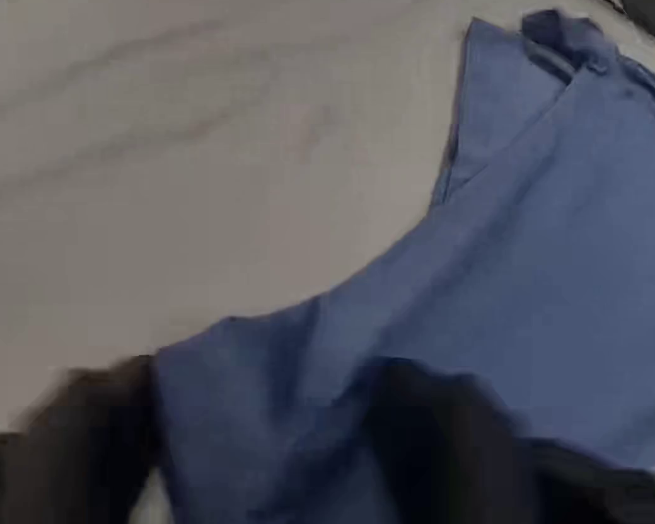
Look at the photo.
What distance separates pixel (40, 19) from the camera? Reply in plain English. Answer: It's roughly 24.2 cm from the lens.
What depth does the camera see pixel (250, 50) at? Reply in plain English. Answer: The camera is 21.2 cm from pixel (250, 50).
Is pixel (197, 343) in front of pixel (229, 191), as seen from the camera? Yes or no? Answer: yes
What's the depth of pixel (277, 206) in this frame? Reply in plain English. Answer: Estimated at 14.7 cm.
